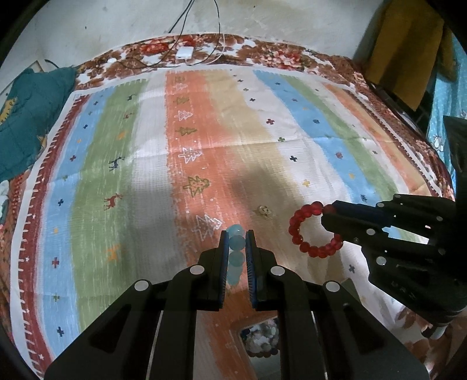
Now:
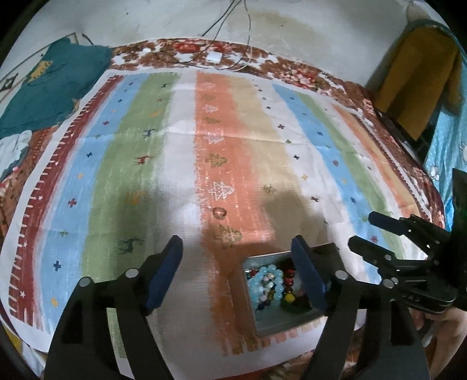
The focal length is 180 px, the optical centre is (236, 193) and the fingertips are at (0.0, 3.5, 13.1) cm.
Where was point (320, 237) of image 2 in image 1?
[332, 259]
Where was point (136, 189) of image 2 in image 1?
[111, 243]
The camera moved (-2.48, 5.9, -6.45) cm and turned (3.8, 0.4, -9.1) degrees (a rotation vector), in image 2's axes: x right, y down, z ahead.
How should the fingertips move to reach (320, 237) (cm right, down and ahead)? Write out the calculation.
Match in image 1: (332, 259)
Lens distortion: too large to triangulate
Depth ≈ 29.2 cm
Right of the camera ≈ 15.1 cm
Down from the camera ≈ 7.9 cm
From the fingertips = (right, down, depth) − fingertips = (15.1, 7.9, 29.2) − (0.0, 3.5, 13.1) = (15.1, 4.4, 16.1) cm
If I closed now, would that point be between the fingertips? no
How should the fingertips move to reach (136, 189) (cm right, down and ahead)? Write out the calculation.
Match in image 1: (111, 243)
Lens distortion: too large to triangulate
Depth ≈ 26.3 cm
Right of the camera ≈ -16.5 cm
Down from the camera ≈ -0.5 cm
From the fingertips = (right, down, depth) − fingertips = (-16.5, -0.5, 26.3) − (0.0, 3.5, 13.1) = (-16.5, -4.0, 13.2) cm
If I closed now, would that point be between the fingertips? no
